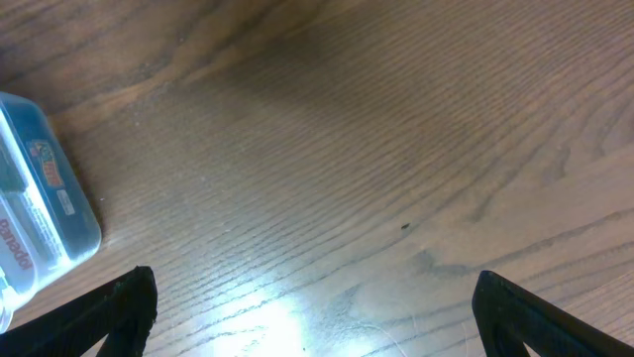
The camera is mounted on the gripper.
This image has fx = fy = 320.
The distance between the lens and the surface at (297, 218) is 0.23 m.
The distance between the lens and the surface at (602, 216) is 0.25 m.
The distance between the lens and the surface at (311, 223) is 0.23 m.
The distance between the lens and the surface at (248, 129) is 0.22 m.
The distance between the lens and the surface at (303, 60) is 0.22 m.
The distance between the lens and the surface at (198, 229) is 0.22 m.
